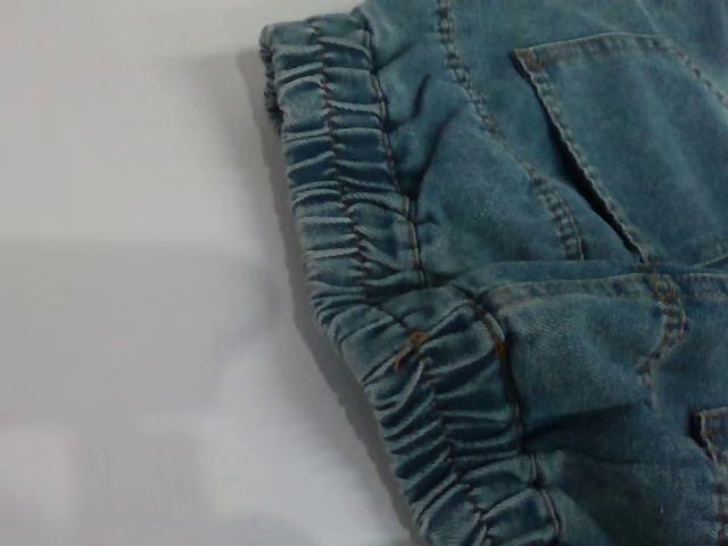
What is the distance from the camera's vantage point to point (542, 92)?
30.4 cm

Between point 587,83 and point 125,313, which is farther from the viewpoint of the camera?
point 587,83

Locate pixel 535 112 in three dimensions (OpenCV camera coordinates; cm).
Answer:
(7.7, -7.2, 30.2)

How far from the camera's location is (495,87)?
0.980ft

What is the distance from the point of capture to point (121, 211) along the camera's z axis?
0.231 metres

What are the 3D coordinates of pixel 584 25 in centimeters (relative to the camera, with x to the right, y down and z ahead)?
(10.6, -11.9, 32.8)

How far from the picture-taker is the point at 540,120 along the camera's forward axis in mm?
301

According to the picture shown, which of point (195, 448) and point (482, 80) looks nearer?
point (195, 448)

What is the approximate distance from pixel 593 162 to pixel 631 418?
0.389 feet

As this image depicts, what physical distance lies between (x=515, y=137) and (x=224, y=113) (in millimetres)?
120

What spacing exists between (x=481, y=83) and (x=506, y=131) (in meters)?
0.025

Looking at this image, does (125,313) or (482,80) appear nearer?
(125,313)

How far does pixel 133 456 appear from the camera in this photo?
0.203m

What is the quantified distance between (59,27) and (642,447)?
0.806 feet

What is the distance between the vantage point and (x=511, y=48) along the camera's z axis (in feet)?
1.016

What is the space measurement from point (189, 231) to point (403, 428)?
0.321ft

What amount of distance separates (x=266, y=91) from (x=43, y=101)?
79 millimetres

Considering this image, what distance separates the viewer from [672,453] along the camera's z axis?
8.92 inches

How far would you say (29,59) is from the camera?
0.240 m

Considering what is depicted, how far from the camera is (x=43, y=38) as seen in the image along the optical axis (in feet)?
0.804

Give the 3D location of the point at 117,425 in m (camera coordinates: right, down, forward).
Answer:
(-0.070, 0.044, 0.205)
